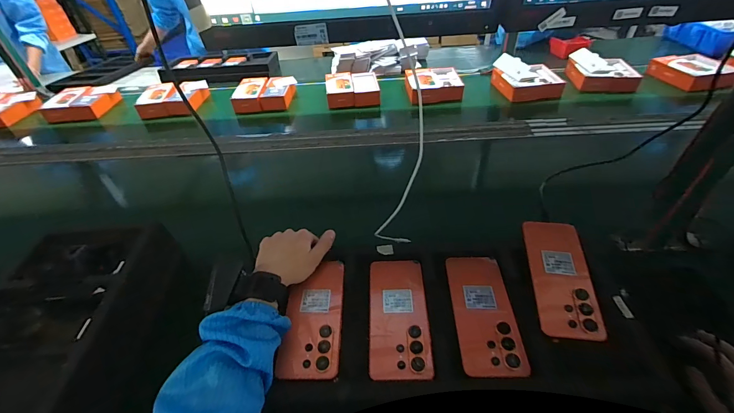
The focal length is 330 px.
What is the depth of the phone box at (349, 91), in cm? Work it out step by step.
Edge pixels: (326, 92), (380, 88)
True size parallel to the image plane ≈ 21.1 cm
Apparent size = √((380 − 326)² + (92 − 88)²) = 54 px
Distance from the camera = focal length × true size / apparent size = 330 × 21.1 / 54 = 128.9 cm
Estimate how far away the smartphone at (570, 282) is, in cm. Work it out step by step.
Edge pixels: (552, 222), (575, 339)
True size parallel to the image plane ≈ 16.8 cm
Apparent size = √((575 − 552)² + (339 − 222)²) = 119 px
Distance from the camera = focal length × true size / apparent size = 330 × 16.8 / 119 = 46.6 cm
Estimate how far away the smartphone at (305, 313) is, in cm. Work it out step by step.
Edge pixels: (324, 262), (314, 380)
True size parallel to the image plane ≈ 15.9 cm
Apparent size = √((324 − 314)² + (380 − 262)²) = 118 px
Distance from the camera = focal length × true size / apparent size = 330 × 15.9 / 118 = 44.5 cm
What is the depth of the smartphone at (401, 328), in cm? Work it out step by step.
Edge pixels: (401, 260), (401, 380)
True size parallel to the image plane ≈ 16.0 cm
Apparent size = 380 − 260 = 120 px
Distance from the camera = focal length × true size / apparent size = 330 × 16.0 / 120 = 44.0 cm
